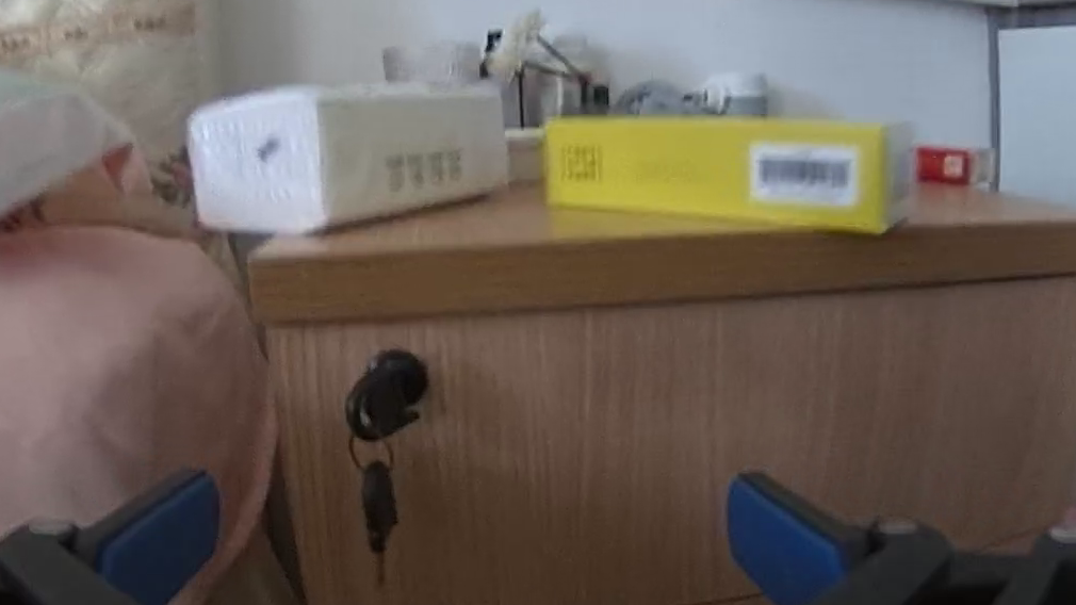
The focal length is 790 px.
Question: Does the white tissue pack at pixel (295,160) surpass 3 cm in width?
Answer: yes

